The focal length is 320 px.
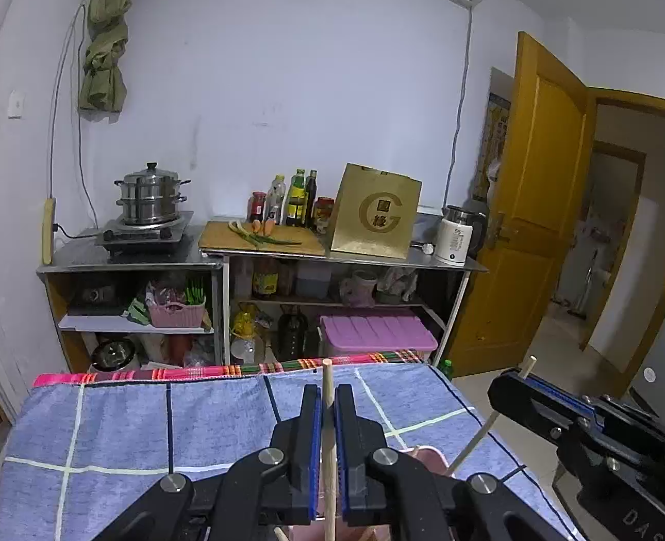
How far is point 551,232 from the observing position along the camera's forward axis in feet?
4.912

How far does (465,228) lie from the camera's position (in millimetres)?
1217

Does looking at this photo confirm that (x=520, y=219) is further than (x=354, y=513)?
Yes

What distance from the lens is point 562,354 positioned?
2.153 m

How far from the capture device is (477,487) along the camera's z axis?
0.187 feet

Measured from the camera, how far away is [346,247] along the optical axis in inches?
45.94

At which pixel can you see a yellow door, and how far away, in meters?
[530, 219], 1.410 meters

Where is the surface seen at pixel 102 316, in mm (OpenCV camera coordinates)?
(-913, 150, 1010)

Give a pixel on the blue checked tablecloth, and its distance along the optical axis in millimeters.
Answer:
(128,431), 333 millimeters

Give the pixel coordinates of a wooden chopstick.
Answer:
[329,513]

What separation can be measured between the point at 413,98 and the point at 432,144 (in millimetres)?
269

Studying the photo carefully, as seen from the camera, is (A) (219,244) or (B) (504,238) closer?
(A) (219,244)

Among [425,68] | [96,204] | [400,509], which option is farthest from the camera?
[425,68]

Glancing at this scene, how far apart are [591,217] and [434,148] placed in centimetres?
277.4

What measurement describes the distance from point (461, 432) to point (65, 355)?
142.6 cm

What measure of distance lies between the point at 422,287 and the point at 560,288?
2.482 metres

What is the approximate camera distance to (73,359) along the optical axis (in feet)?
3.230

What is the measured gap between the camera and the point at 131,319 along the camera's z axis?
1036 millimetres

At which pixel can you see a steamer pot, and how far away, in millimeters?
(151, 199), 996 millimeters

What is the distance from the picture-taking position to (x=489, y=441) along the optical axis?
42.0cm

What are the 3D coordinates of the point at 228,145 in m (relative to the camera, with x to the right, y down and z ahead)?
(-0.460, -0.572, 1.301)
